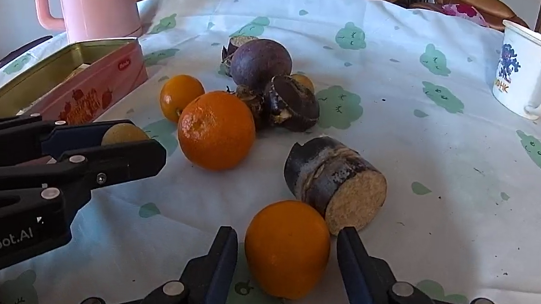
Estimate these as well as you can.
the small orange, width
A) 22 millimeters
B) 33 millimeters
C) 14 millimeters
B) 33 millimeters
Looking at this photo, what's the depth of the small orange?
A) 98 millimeters
B) 58 millimeters
C) 21 millimeters
D) 35 millimeters
A) 98 millimeters
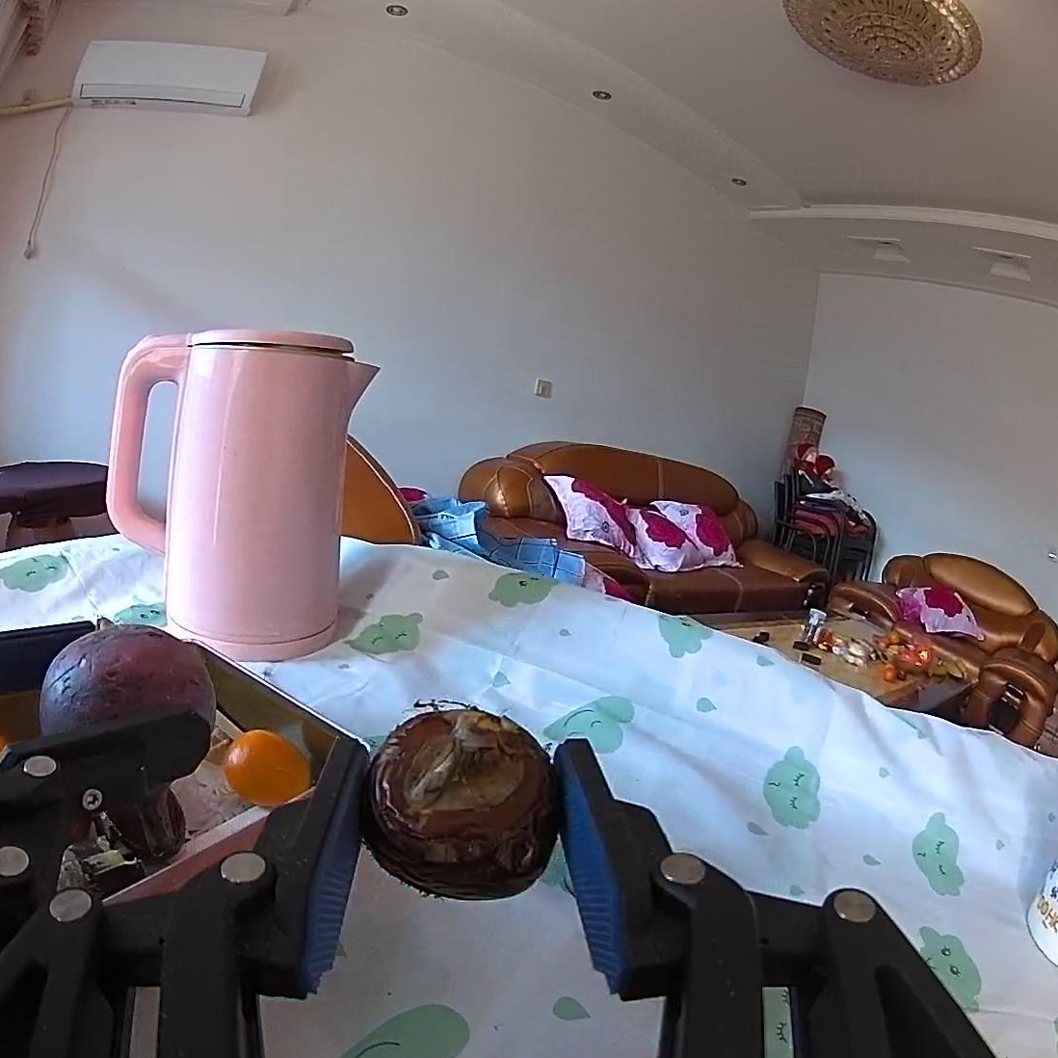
the brown mangosteen, width
A) 16 millimeters
B) 36 millimeters
B) 36 millimeters
Looking at this photo, what's the depth of the brown mangosteen?
A) 16 millimeters
B) 99 millimeters
C) 30 millimeters
D) 54 millimeters
B) 99 millimeters
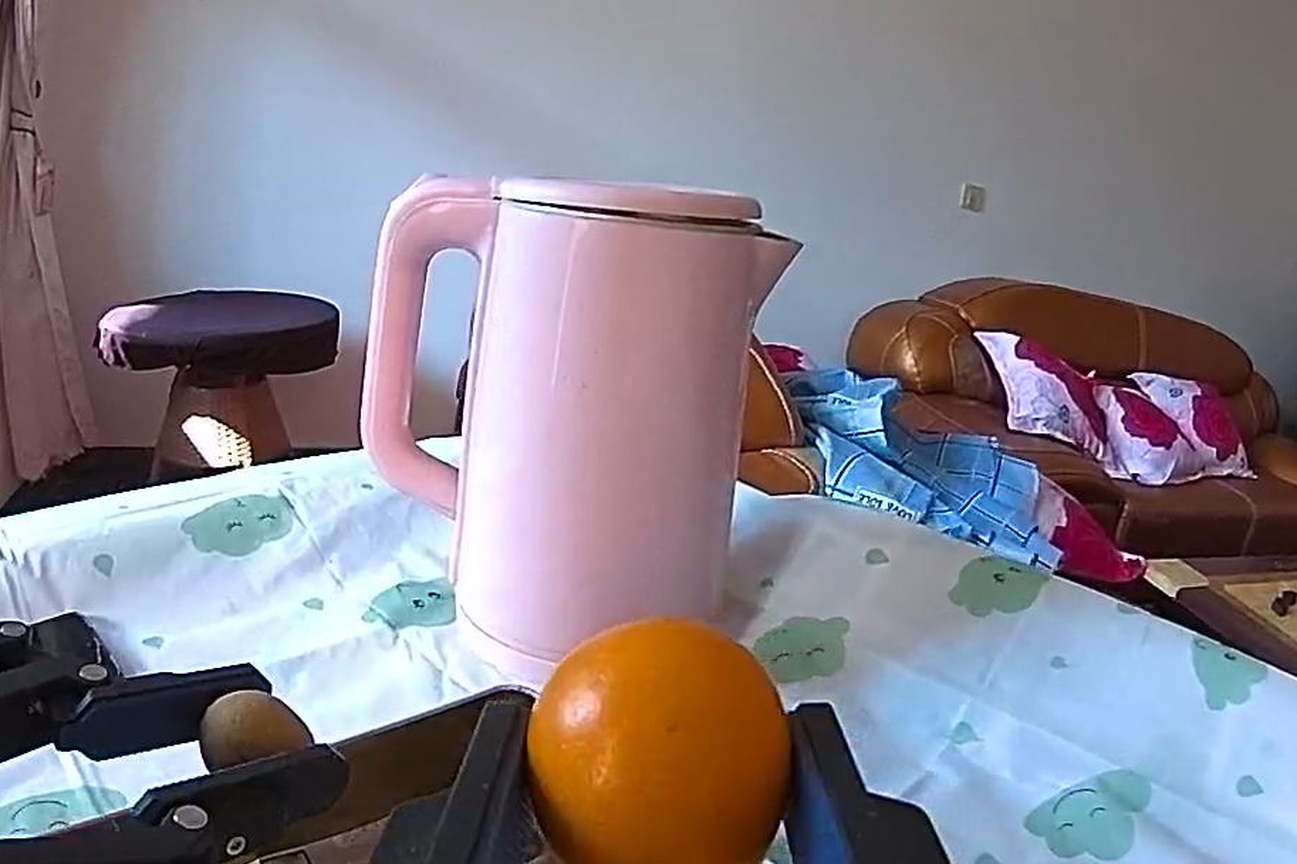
the large orange, width
A) 36 millimeters
B) 79 millimeters
A) 36 millimeters
Looking at this photo, what's the depth of the large orange?
A) 144 millimeters
B) 99 millimeters
C) 68 millimeters
D) 47 millimeters
B) 99 millimeters
